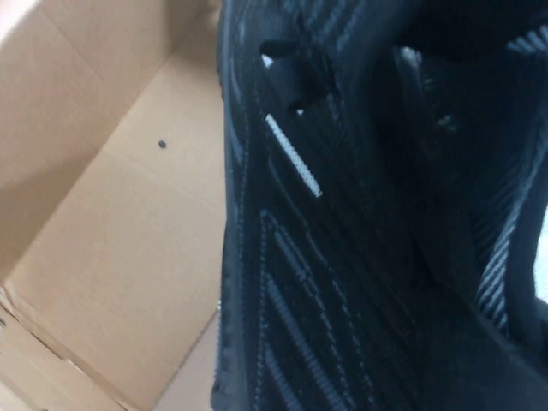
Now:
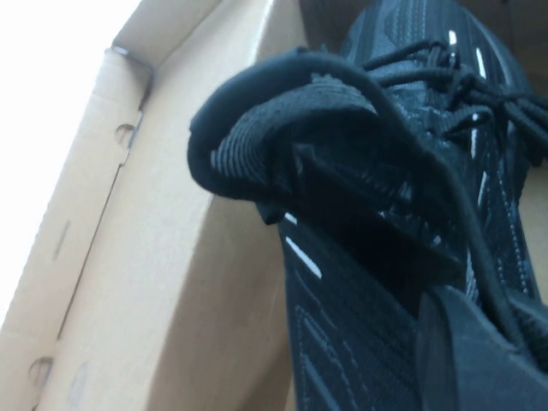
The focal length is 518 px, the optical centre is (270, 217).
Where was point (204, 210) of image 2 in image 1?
[16, 21]
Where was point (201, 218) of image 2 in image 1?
[12, 27]
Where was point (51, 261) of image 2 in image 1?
out of view
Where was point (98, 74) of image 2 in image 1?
out of view
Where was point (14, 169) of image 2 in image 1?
out of view
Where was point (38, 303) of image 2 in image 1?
out of view
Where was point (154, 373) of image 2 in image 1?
out of view
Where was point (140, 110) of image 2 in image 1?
out of view
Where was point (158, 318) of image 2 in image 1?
out of view
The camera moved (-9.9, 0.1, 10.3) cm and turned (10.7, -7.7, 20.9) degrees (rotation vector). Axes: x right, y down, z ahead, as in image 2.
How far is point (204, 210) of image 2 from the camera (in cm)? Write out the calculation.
In image 1: (16, 21)
Lens distortion: small
With the camera's turn undone = (16, 21) rotated by (-10.7, 7.7, -20.9) degrees = (72, 212)
Shift in x = 72 − 204 = -132 px
Pixels from centre = 72 − 270 = -198 px
Depth = (focal length × move right − pixels from centre × move ahead) / shift = (518 × (-9.9) − (-198) × 10.3) / (-132) = (-5128.2 − (-2039.4)) / (-132) = -3088.8 / (-132) = 23.4 cm
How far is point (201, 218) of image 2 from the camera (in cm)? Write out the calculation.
In image 1: (12, 27)
Lens distortion: small
With the camera's turn undone = (12, 27) rotated by (-10.7, 7.7, -20.9) degrees = (71, 218)
Shift in x = 71 − 201 = -130 px
Pixels from centre = 71 − 270 = -199 px
Depth = (focal length × move right − pixels from centre × move ahead) / shift = (518 × (-9.9) − (-199) × 10.3) / (-130) = (-5128.2 − (-2049.7)) / (-130) = -3078.5 / (-130) = 23.7 cm
